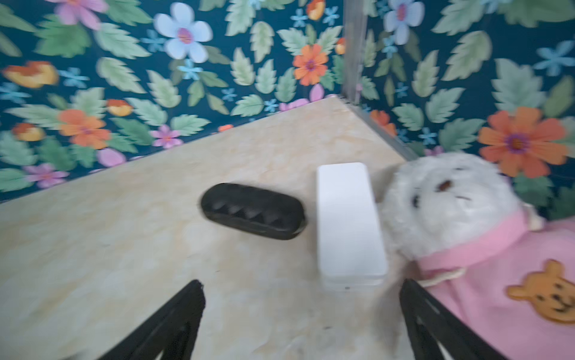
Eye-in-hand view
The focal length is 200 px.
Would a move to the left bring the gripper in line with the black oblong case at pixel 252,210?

yes

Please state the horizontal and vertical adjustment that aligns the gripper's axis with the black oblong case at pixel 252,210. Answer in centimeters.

6.1 centimeters to the left, 7.2 centimeters down

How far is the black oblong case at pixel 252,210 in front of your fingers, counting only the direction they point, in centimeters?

about 15.9 centimeters

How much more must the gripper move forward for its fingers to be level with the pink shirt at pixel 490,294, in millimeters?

about 42 millimeters

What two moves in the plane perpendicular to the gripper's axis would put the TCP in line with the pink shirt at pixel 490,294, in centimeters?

15.2 centimeters to the right, 6.3 centimeters down

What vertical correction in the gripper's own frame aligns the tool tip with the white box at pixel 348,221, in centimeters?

5.6 centimeters down

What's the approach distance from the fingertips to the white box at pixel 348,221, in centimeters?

about 11.8 centimeters

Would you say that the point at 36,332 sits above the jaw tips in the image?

no

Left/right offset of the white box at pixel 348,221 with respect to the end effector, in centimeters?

5.7 centimeters to the right

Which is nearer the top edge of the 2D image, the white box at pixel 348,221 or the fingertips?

the white box at pixel 348,221

